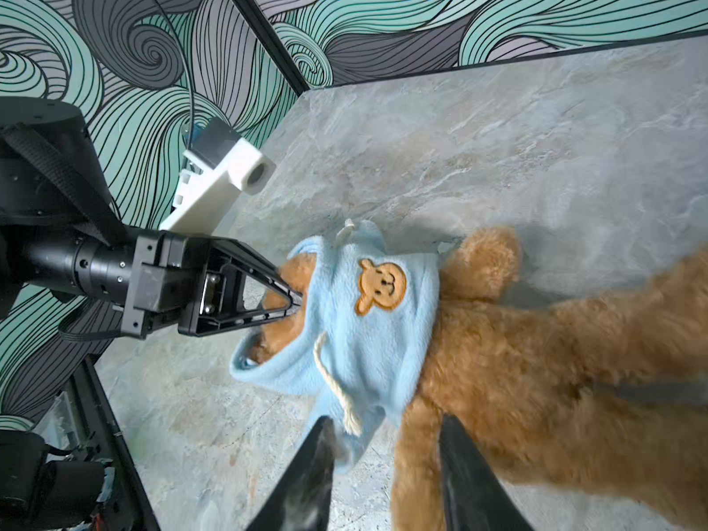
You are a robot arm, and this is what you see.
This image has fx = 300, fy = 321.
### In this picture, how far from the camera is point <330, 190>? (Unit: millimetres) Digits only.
502

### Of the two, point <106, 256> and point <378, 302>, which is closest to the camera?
point <378, 302>

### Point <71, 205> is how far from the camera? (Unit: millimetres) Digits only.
215

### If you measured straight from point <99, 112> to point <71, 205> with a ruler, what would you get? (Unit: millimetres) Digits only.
505

